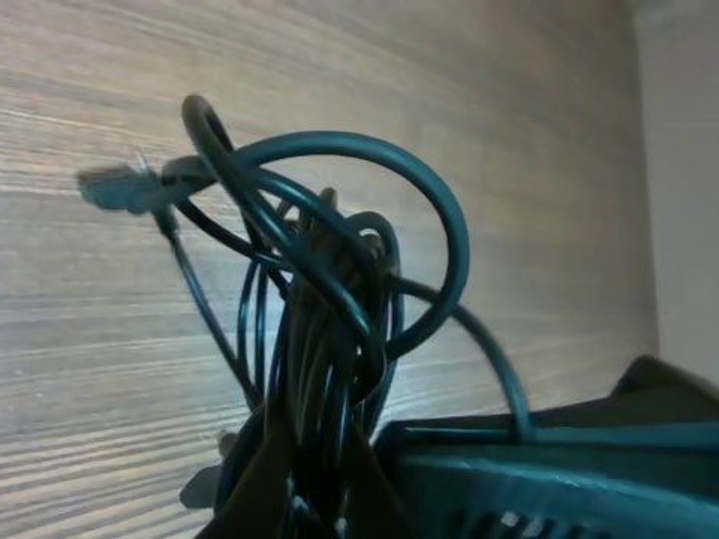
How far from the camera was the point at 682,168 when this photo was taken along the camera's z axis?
79.8 centimetres

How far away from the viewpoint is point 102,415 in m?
0.246

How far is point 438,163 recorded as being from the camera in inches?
17.94

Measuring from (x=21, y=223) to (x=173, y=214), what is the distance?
0.079 metres

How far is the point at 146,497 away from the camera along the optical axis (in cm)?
25.9

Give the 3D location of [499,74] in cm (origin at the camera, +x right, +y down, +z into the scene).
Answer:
(15.1, -21.2, 54.0)

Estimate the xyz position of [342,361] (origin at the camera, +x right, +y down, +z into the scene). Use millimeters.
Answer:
(-4, 18, 94)

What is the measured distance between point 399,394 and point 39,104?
1.041ft

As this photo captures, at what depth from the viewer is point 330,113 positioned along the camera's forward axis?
0.369 m

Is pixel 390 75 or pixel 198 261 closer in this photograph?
pixel 198 261

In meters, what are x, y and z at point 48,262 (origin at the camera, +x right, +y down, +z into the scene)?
(-0.158, -0.003, 0.233)

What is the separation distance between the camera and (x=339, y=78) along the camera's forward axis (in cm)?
37.9

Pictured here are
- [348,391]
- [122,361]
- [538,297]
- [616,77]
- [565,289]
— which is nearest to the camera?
[348,391]

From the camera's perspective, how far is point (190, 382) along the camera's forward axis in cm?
28.1

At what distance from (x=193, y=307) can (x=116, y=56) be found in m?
0.150

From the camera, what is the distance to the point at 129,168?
264 mm

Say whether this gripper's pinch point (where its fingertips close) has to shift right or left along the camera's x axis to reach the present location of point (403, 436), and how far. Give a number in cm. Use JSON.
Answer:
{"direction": "right", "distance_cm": 1.7}

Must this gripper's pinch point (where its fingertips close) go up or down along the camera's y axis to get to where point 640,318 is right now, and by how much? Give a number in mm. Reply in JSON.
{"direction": "down", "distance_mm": 40}

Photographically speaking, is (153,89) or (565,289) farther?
(565,289)

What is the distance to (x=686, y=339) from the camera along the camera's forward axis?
31.01 inches

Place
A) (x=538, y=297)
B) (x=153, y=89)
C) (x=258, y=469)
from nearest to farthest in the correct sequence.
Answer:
1. (x=258, y=469)
2. (x=153, y=89)
3. (x=538, y=297)

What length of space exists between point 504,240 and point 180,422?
0.375 metres

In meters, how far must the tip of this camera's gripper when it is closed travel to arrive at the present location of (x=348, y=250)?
0.040

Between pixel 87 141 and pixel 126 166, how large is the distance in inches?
0.92

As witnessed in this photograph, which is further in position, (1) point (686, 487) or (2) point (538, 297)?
(2) point (538, 297)

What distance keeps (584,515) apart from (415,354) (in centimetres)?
33.0

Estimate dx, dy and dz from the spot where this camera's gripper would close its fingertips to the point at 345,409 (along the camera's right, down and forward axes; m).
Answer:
(0.006, -0.008, -0.005)
